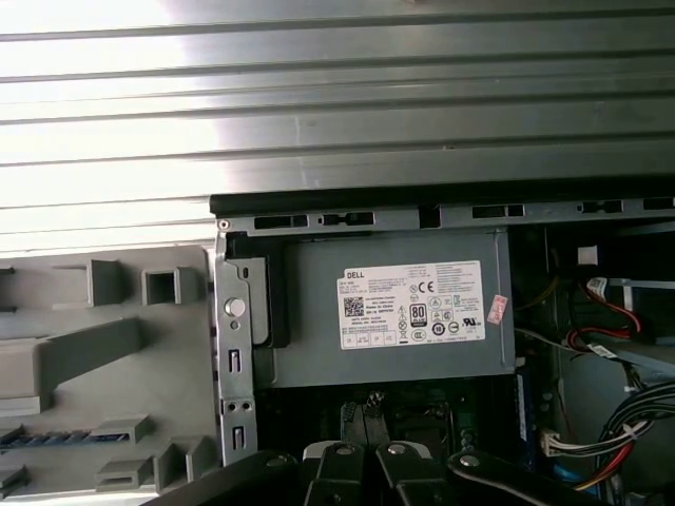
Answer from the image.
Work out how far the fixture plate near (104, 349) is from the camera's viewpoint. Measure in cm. approximately 31.1 cm
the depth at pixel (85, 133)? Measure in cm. approximately 37.9 cm
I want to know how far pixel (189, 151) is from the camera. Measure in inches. approximately 14.9 in
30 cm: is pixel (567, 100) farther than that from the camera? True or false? true
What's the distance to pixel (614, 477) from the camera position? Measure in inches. approximately 12.4 in
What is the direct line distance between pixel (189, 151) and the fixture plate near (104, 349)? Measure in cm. approximately 18.4 cm
